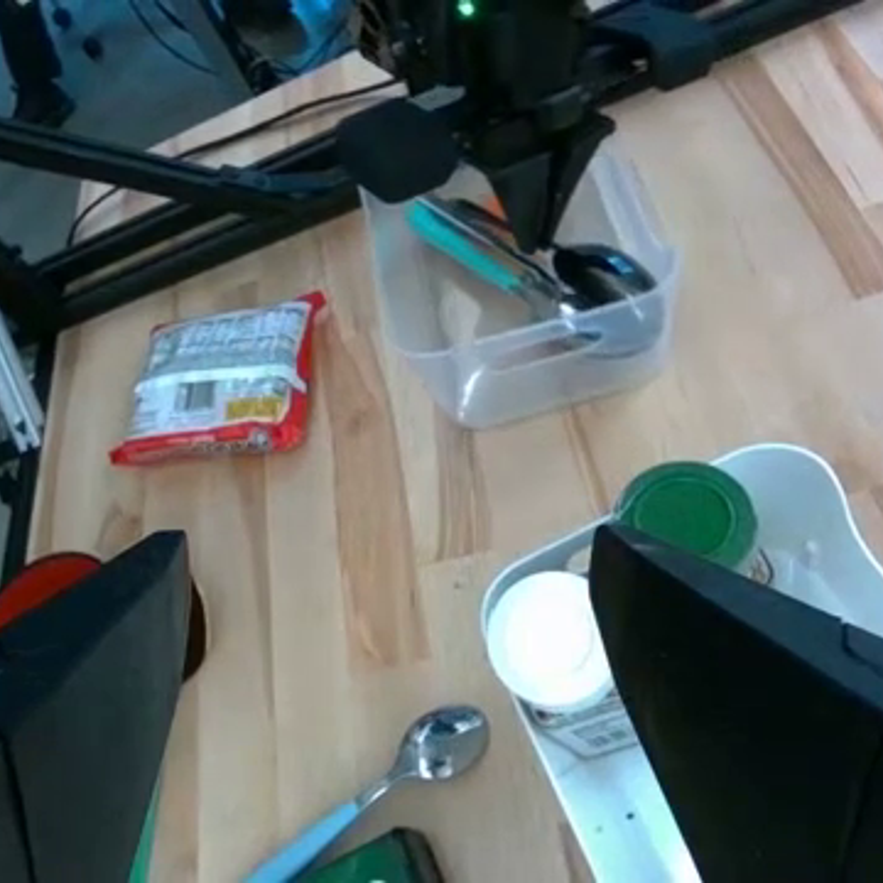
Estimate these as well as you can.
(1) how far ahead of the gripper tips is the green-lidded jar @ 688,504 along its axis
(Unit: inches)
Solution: 5.6 inches
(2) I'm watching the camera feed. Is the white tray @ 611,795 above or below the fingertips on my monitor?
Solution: below
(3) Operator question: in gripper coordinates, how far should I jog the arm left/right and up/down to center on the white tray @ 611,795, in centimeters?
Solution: 10.4 centimeters to the right, then 19.8 centimeters down
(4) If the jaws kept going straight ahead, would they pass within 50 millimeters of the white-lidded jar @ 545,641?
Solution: no
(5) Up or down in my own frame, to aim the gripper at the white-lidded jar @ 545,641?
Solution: down
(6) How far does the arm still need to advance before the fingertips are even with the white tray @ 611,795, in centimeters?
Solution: 15.8 centimeters
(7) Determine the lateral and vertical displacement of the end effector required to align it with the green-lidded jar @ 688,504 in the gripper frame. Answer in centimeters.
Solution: 10.7 centimeters to the right, then 5.8 centimeters down
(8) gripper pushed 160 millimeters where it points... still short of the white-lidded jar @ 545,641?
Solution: no
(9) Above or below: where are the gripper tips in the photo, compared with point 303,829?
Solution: above
